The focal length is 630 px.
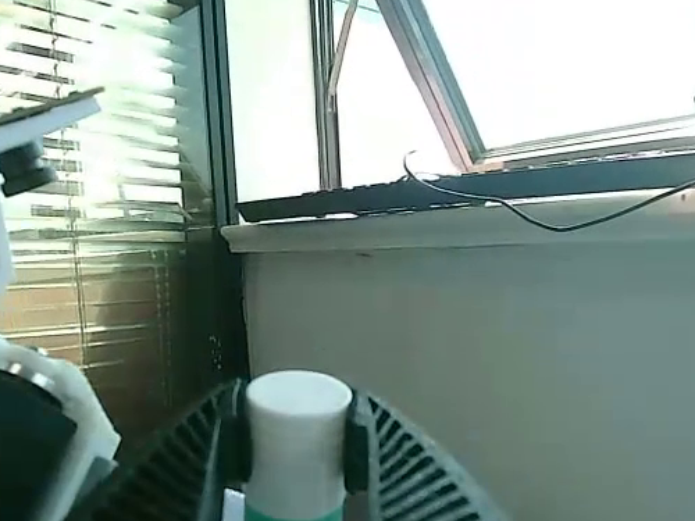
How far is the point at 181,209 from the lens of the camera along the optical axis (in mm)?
756

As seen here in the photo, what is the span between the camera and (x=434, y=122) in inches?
39.42

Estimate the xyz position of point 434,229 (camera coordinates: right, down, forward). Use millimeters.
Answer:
(70, -25, 507)

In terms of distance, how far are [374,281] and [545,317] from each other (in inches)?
7.04

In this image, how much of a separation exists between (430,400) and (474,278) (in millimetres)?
127

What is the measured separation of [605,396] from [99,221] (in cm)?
54.0

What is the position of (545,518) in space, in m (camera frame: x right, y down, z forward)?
(0.159, 0.208, 0.503)

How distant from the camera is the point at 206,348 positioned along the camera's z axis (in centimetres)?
76.4

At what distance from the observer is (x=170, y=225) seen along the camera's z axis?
2.451 feet

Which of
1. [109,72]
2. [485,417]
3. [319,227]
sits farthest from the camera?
[109,72]

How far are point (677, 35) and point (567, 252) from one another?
436 millimetres

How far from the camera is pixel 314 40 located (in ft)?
2.81

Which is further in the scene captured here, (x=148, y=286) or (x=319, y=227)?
(x=148, y=286)

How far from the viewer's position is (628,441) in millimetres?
450

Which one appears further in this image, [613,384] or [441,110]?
[441,110]

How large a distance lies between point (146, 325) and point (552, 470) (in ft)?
1.53

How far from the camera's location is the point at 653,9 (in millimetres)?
747

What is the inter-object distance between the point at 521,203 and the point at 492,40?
1.770 feet

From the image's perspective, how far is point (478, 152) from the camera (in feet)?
3.31

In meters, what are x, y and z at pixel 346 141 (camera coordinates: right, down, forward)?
(-0.001, -0.169, 0.892)

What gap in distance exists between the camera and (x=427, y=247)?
0.56 metres

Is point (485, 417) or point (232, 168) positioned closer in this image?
point (485, 417)

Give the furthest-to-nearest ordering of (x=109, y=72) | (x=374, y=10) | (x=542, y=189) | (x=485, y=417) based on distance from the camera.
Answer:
(x=374, y=10)
(x=109, y=72)
(x=485, y=417)
(x=542, y=189)
